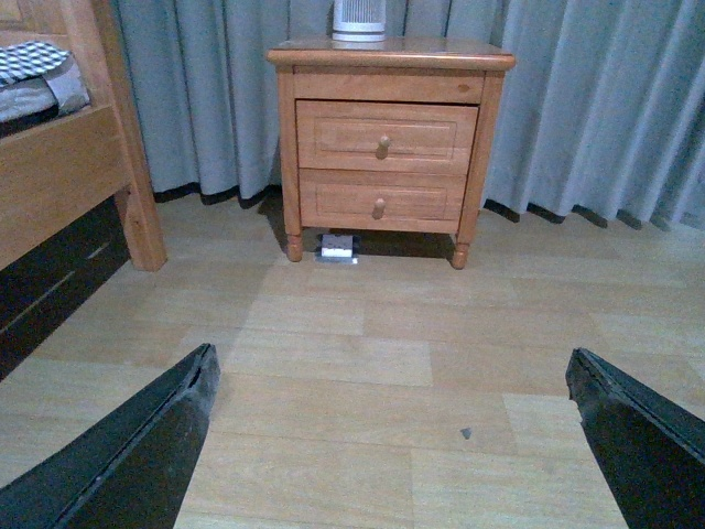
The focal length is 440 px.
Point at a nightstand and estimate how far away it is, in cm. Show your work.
Position in the image: (388, 120)
Edges: (281, 145), (488, 155)
Size in pixels = √((488 - 281)² + (155 - 145)²) = 207 px
Actual size ≈ 42.6 cm
Distance = focal length · actual size / size in pixels = 440 · 42.6 / 207 = 90.6 cm
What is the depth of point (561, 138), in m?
1.16
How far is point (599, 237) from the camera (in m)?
1.29
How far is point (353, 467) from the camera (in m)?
0.65
